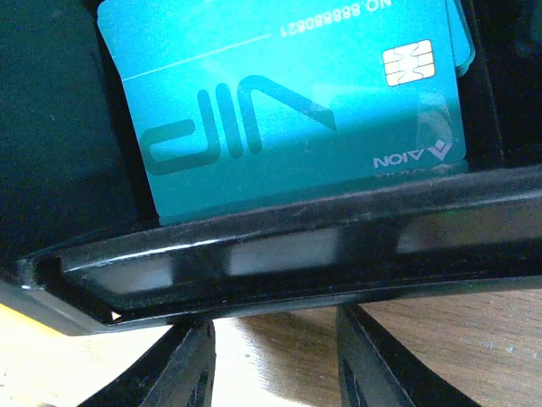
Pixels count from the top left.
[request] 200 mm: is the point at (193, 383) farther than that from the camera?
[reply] No.
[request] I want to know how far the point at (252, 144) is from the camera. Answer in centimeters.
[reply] Depth: 9.3 cm.
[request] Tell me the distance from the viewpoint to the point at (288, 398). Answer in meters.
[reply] That's 0.098 m.
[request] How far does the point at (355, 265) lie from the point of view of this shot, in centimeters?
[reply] The point at (355, 265) sits about 6.0 cm away.
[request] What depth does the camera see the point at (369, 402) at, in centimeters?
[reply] The depth is 7.2 cm.
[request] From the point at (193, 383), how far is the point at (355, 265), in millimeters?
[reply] They're about 50 mm apart.
